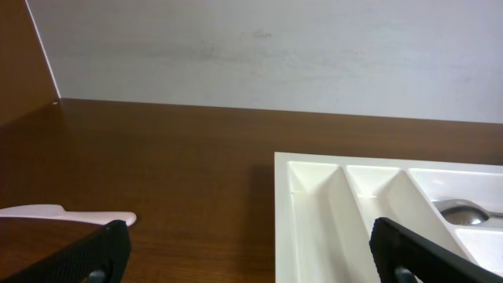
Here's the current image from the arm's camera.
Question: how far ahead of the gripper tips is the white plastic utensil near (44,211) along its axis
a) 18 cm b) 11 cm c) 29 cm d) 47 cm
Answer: a

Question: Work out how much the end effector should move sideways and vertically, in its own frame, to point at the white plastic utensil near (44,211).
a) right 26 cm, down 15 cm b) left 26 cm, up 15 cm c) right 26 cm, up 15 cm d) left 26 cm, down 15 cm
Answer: d

